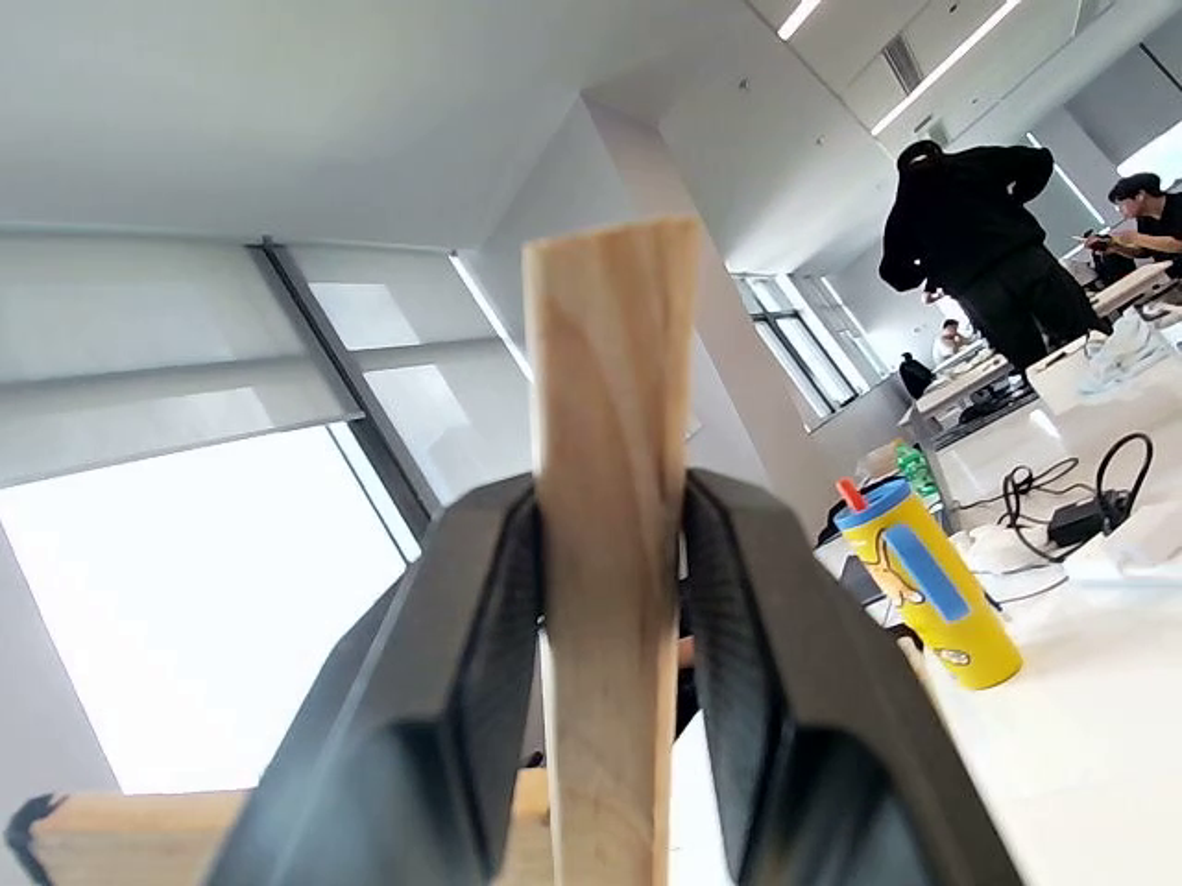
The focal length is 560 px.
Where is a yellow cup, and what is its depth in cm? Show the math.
Pixel: (909, 554)
Endpoints: (901, 611), (964, 566)
Apparent size = √((964 − 901)² + (611 − 566)²) = 77 px
Real size ≈ 7.5 cm
Distance = focal length × real size ÷ apparent size = 560 × 7.5 ÷ 77 = 54.5 cm
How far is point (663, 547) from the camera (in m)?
0.087
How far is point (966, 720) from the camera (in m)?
0.531
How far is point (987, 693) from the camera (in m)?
0.550
